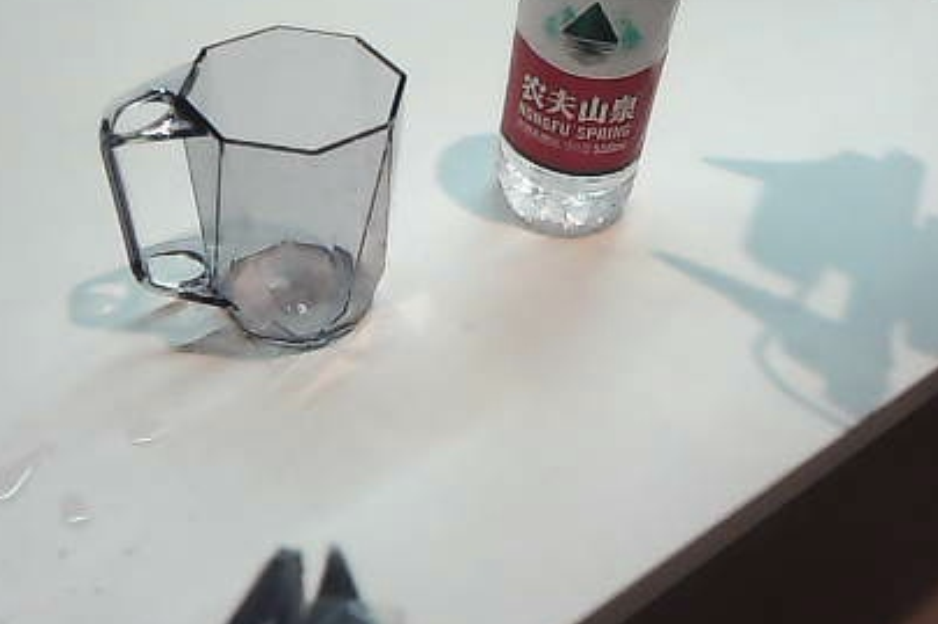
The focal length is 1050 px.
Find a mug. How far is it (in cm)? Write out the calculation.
Location: (282, 112)
Edges: (229, 310), (261, 32)
Apparent span = √((261 − 229)² + (310 − 32)²) = 280 px
True span ≈ 10.7 cm
Depth = focal length × true span ÷ apparent span = 1050 × 10.7 ÷ 280 = 40.1 cm
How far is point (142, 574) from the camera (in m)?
0.334
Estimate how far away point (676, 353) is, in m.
0.421
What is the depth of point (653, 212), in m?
0.491
